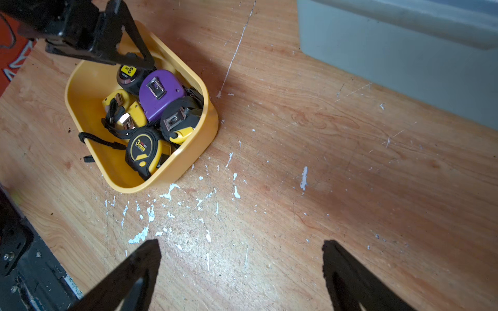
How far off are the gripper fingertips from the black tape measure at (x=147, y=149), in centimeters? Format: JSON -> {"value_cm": 19.9}
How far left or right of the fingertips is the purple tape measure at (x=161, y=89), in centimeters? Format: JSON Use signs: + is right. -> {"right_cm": -12.2}
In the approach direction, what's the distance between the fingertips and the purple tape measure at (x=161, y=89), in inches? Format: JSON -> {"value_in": 7.9}
